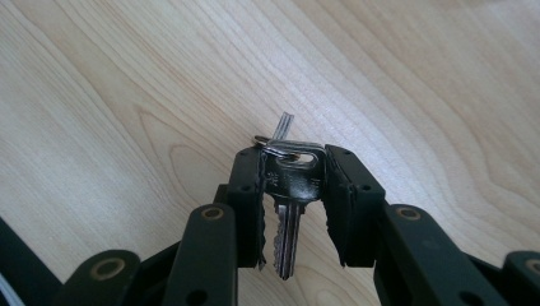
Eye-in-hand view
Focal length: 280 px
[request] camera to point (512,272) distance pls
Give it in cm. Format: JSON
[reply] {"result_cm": 5.6}
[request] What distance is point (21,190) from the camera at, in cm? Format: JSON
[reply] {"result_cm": 16.0}
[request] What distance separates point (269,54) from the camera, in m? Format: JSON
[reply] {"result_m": 0.164}
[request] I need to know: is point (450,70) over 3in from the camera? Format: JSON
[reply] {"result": true}
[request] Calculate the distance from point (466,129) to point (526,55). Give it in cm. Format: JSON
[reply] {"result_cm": 5.8}
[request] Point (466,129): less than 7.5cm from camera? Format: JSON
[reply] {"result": false}
